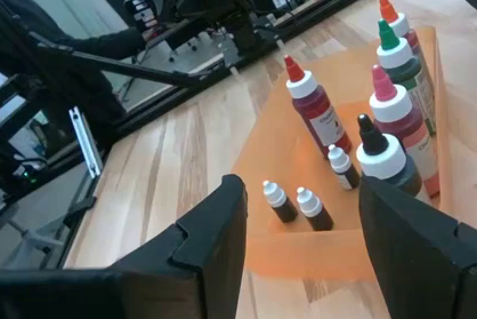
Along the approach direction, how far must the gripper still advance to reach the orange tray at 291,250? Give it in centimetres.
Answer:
12.3 centimetres
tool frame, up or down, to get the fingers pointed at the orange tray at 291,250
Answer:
down
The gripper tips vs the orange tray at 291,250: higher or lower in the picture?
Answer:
higher
